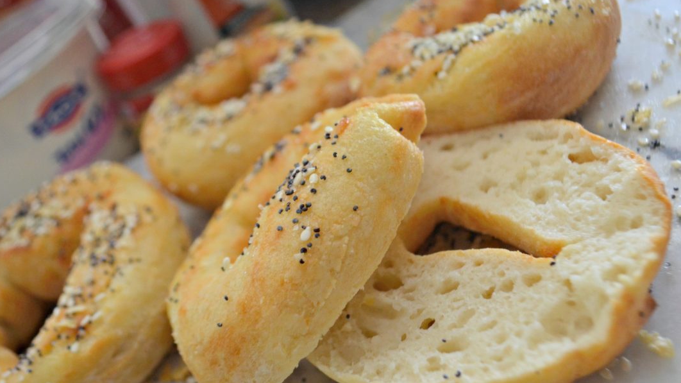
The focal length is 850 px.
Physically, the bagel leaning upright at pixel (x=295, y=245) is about 92 millimeters in length.
